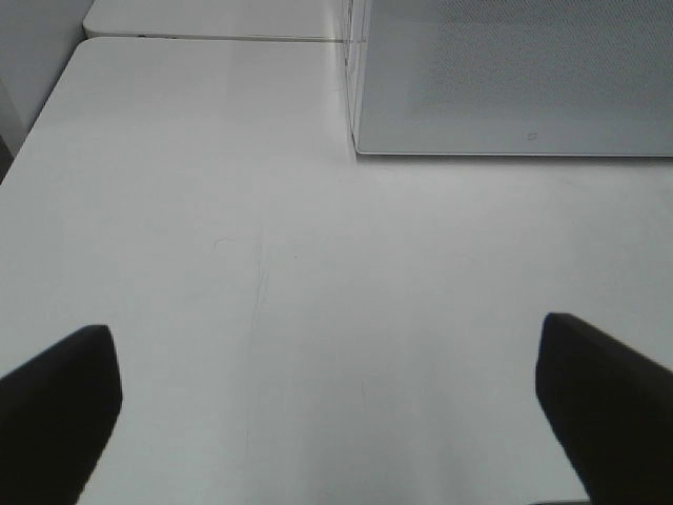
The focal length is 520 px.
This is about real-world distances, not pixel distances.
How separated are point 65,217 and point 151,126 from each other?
0.145 metres

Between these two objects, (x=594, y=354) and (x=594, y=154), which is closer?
(x=594, y=354)

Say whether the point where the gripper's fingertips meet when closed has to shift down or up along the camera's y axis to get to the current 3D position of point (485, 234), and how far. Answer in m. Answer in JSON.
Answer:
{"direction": "up", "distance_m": 0.028}

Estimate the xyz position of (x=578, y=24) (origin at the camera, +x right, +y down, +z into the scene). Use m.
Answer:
(0.205, -0.172, 0.439)

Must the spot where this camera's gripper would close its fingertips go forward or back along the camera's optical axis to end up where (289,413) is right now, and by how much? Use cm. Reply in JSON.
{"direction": "forward", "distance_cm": 24.1}

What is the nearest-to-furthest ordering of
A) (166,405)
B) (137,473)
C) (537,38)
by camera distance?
(137,473)
(166,405)
(537,38)

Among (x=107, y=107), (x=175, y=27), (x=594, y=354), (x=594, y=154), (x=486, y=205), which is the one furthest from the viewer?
(x=175, y=27)

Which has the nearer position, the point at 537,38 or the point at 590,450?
the point at 590,450

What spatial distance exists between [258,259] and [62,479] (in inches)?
14.05

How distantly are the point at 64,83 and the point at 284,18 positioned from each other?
0.307 metres

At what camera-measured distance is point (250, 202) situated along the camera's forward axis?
0.499 metres

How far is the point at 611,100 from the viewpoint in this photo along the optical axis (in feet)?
1.627

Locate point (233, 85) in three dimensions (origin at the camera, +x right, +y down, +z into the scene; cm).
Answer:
(-12.2, -17.4, 62.9)

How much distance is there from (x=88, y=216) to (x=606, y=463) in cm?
47.6

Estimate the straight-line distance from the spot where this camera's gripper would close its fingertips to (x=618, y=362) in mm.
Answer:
58

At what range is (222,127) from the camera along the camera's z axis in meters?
0.574

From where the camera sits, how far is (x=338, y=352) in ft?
1.294

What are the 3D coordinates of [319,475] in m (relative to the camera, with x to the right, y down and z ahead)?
(-0.010, 0.158, 0.336)

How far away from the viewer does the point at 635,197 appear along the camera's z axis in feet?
1.694

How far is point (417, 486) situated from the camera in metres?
0.333

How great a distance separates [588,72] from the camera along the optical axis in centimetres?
47.2

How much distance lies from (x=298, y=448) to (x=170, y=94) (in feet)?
1.441

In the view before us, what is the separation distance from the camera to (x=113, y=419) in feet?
0.388

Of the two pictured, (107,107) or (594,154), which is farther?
(107,107)

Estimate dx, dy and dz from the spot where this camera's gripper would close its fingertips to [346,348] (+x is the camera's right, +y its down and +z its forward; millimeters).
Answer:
(9, 60, 277)

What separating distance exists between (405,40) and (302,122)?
0.595 feet

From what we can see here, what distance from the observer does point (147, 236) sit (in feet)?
1.532
